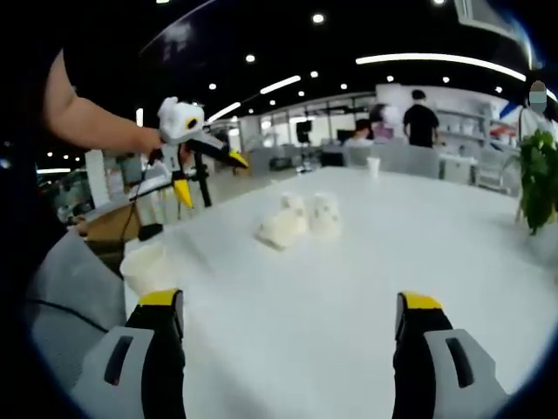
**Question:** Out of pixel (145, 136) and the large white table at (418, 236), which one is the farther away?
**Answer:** the large white table at (418, 236)

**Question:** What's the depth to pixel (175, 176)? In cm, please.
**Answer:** about 25.6 cm

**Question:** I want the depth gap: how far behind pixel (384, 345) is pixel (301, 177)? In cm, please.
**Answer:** about 82.4 cm

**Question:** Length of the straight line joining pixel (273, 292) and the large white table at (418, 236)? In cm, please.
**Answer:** about 31.9 cm

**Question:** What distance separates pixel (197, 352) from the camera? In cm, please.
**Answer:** about 15.2 cm

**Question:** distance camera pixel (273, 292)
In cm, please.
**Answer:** about 25.0 cm

